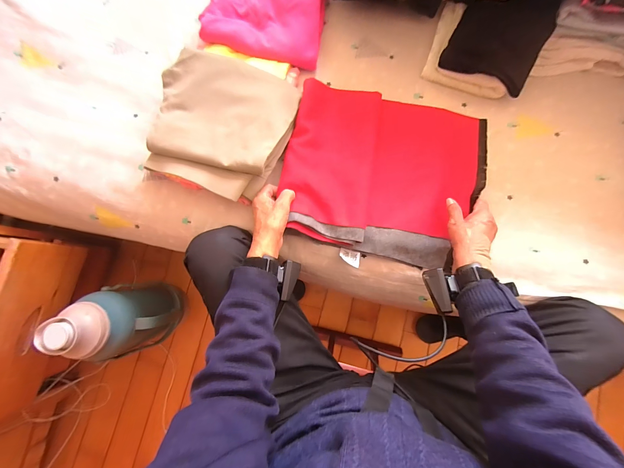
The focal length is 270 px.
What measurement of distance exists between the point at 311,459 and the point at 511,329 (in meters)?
0.272

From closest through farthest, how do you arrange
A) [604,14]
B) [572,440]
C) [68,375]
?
[572,440], [604,14], [68,375]

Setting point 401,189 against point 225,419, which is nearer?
point 225,419

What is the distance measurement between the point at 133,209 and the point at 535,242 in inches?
31.19

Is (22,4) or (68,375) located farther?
(68,375)

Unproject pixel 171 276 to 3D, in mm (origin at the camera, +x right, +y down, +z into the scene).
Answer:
(-462, 139, 890)

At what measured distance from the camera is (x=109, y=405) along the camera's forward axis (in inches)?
34.84

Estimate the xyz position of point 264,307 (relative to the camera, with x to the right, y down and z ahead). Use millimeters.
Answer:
(-68, 104, 386)

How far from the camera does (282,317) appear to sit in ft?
1.492

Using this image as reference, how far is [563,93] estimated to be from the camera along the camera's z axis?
0.564 metres

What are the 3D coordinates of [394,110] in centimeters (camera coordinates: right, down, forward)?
(16.9, -25.4, 55.8)

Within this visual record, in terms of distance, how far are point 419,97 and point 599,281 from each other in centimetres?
49.7

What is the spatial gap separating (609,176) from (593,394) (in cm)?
80.9

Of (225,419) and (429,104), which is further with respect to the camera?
(429,104)

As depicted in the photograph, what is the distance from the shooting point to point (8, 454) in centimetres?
68.2

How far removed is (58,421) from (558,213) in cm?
139.2

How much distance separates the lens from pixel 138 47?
1.933ft

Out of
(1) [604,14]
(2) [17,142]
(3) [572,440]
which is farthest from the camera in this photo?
(2) [17,142]

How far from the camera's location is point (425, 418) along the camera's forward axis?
39.1 centimetres

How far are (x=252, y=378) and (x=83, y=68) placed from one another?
0.726m

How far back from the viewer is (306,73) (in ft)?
1.919

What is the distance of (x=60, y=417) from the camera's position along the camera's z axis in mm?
796

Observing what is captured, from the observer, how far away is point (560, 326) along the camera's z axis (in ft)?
1.458
